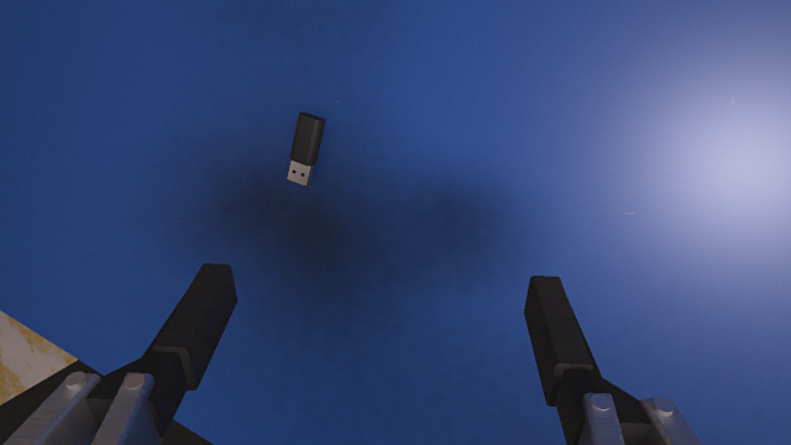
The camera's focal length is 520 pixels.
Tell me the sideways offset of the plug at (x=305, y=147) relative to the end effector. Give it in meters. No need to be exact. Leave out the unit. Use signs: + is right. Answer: -0.05
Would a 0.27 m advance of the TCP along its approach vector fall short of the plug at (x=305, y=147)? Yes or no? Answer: No.
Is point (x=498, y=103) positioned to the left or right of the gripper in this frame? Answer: right
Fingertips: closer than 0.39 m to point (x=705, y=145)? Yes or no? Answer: Yes.
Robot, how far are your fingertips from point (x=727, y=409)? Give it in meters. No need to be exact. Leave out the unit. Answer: 0.20
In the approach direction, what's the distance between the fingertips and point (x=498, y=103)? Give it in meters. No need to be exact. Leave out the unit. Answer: 0.11
